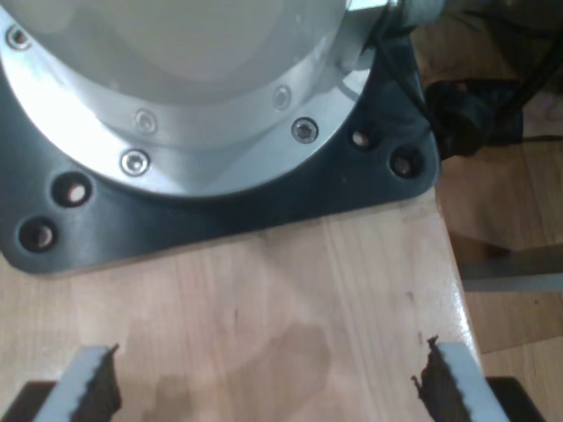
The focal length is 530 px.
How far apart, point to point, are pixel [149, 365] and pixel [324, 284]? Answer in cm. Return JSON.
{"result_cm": 6.2}
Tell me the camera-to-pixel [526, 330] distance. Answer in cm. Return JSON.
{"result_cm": 103.7}
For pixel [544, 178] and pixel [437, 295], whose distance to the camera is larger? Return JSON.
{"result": "pixel [544, 178]"}
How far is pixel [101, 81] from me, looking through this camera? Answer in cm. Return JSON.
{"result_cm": 12.7}
